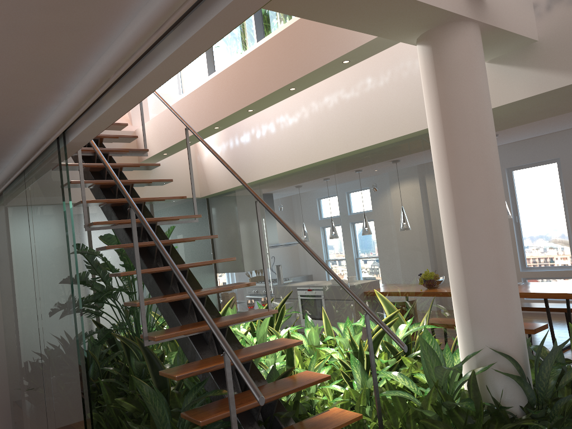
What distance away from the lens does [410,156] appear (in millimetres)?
3884

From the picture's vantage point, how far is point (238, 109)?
4.11 m

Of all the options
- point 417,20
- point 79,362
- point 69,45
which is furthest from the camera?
point 79,362

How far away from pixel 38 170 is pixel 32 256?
0.66m

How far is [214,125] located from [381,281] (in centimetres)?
203

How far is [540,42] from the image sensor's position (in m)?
2.93

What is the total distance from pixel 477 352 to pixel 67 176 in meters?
2.33

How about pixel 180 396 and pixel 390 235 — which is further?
pixel 390 235

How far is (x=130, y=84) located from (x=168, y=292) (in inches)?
54.6

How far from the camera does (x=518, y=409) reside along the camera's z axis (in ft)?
7.87

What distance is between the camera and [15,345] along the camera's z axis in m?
4.32

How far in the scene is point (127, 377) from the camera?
3.66 m

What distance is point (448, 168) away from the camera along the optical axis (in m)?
2.52

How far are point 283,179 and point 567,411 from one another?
10.8 feet

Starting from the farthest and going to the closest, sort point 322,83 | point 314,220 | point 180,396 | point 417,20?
1. point 314,220
2. point 322,83
3. point 180,396
4. point 417,20

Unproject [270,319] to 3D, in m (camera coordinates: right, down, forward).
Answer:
(-0.14, 0.92, 4.33)

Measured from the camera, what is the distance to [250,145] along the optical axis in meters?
5.34

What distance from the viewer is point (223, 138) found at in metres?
5.77

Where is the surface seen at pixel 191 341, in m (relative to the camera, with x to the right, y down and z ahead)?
(-0.51, 0.69, 2.71)

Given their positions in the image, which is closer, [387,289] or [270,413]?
[270,413]

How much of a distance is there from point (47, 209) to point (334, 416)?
2039mm

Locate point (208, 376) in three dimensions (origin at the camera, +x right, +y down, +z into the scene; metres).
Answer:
(-0.40, 0.83, 2.54)

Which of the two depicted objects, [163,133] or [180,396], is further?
[163,133]
